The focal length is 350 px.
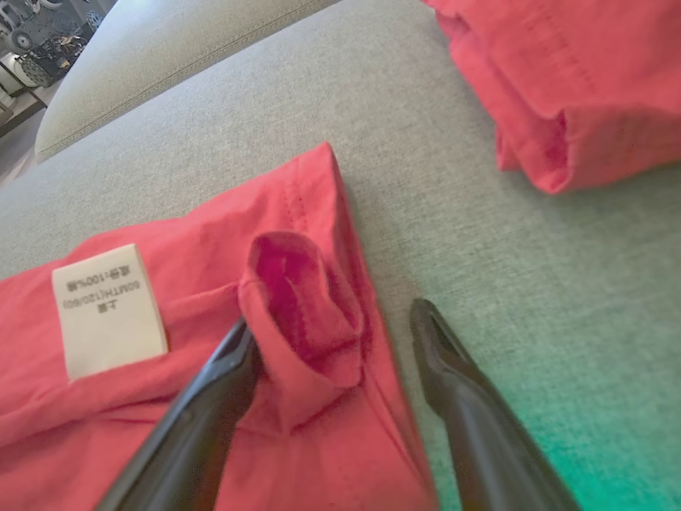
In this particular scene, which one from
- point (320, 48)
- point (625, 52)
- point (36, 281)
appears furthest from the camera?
point (320, 48)

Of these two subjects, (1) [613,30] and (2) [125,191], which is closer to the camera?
(1) [613,30]

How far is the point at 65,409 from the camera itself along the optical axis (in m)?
0.091

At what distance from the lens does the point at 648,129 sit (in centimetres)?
7.8

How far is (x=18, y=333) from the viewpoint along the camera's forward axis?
0.124m

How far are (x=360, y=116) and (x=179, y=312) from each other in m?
0.108

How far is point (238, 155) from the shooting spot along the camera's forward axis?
0.551 feet

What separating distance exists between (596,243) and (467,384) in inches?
2.10

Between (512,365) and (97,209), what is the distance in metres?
0.212

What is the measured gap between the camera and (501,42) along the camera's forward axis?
10.2 cm

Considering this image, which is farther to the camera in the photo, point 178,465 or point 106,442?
point 106,442

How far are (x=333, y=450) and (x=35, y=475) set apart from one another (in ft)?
0.290

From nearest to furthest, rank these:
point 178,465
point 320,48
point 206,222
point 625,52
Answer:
point 178,465 < point 625,52 < point 206,222 < point 320,48

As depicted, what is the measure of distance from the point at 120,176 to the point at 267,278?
0.164m

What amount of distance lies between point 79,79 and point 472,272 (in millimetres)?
673

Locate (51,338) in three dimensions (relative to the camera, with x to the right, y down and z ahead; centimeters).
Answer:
(-10.0, 2.8, 11.5)

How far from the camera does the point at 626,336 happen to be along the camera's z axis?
0.256 ft

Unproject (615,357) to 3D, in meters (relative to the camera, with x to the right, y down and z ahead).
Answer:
(0.062, 0.023, 0.077)

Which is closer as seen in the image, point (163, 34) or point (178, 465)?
point (178, 465)

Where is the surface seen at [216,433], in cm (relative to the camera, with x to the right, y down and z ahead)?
(-2.5, 3.6, 6.8)

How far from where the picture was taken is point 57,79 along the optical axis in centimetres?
252.7

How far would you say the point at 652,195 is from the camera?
93 mm

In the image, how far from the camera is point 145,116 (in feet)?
0.867
